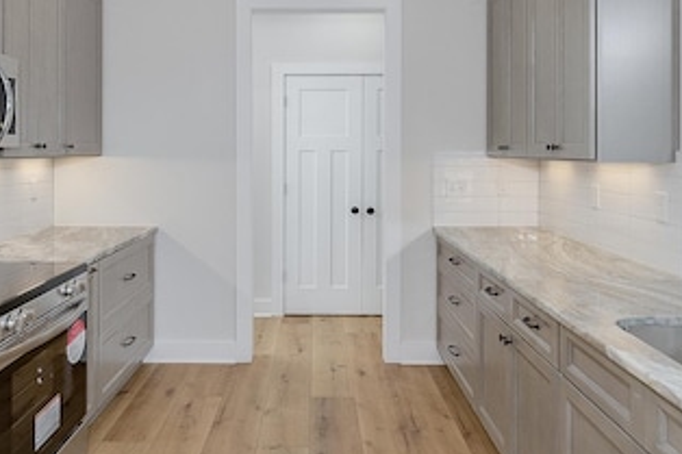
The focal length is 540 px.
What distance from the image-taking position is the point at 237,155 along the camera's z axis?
354cm

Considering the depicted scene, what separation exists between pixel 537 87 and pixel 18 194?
115 inches

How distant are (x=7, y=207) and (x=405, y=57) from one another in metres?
2.56

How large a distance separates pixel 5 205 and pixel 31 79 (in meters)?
0.80

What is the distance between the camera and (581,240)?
3123 mm

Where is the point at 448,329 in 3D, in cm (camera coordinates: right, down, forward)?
(63, 58, 348)

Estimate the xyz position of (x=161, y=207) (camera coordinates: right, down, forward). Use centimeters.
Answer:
(-120, -15, 357)

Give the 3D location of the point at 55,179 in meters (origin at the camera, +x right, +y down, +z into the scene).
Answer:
(-1.90, -0.33, 3.47)

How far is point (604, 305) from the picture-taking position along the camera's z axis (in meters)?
1.97

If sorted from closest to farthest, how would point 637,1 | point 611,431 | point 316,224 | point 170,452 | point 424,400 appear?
point 611,431 → point 637,1 → point 170,452 → point 424,400 → point 316,224

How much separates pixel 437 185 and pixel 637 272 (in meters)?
1.41

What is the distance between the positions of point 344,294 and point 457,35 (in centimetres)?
241

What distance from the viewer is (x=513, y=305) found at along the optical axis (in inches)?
90.9

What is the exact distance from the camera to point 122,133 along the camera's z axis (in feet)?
11.4

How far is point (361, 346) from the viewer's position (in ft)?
13.7

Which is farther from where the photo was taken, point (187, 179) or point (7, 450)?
point (187, 179)

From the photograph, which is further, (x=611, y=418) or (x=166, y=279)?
(x=166, y=279)

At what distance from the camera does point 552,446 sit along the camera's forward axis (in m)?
2.02

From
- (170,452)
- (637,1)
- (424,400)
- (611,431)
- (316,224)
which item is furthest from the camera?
(316,224)

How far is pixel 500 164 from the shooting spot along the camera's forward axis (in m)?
3.63

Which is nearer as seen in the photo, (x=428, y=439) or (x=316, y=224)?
(x=428, y=439)

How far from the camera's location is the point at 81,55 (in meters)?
3.04

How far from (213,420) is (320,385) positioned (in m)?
0.71
